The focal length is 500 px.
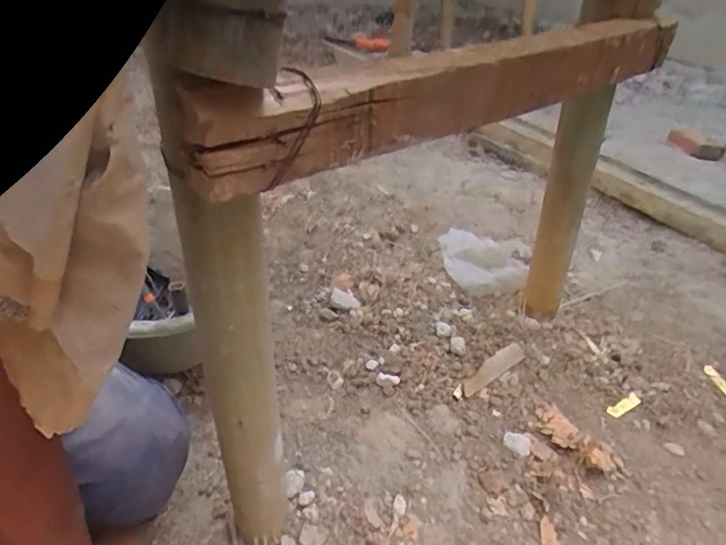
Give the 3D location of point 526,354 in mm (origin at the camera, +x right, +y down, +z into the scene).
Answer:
(244, 122, 741)

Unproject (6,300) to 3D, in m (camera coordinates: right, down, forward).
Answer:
(-0.178, 0.014, 0.248)

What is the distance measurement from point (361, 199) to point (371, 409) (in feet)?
1.67

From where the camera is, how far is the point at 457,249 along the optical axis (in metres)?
0.90

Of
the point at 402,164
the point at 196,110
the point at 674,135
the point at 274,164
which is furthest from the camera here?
the point at 674,135

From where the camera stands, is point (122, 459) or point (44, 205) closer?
point (44, 205)

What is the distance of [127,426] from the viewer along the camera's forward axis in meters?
0.43

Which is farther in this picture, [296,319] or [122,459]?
[296,319]

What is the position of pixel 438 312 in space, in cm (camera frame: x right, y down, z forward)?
(12.3, 6.4, 80.7)

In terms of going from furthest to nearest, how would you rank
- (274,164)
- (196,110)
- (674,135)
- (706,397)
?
(674,135) → (706,397) → (274,164) → (196,110)

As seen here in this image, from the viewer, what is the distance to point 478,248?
903 millimetres

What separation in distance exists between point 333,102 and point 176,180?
112 mm

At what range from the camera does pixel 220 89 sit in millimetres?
252

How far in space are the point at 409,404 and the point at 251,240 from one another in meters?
0.40

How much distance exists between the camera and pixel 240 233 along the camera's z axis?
333mm

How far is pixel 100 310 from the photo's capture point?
0.26 metres

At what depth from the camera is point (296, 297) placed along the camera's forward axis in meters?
0.81

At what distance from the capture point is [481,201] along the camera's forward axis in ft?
3.48

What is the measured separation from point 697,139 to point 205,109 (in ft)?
4.76

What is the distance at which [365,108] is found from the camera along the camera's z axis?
30.2cm

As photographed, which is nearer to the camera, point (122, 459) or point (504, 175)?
point (122, 459)

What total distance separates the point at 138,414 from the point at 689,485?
2.058ft

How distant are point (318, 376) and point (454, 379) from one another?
0.19m
